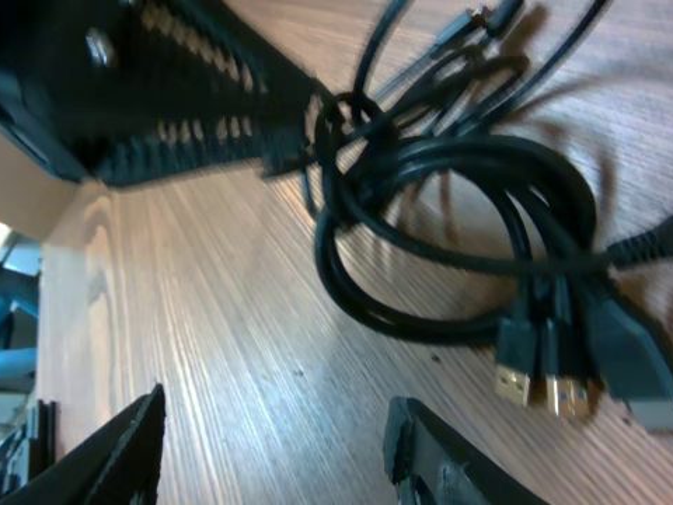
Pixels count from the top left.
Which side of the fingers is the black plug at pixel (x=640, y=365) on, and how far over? I'd say 108 millimeters right.
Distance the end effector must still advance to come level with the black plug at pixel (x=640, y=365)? Approximately 39 millimeters.
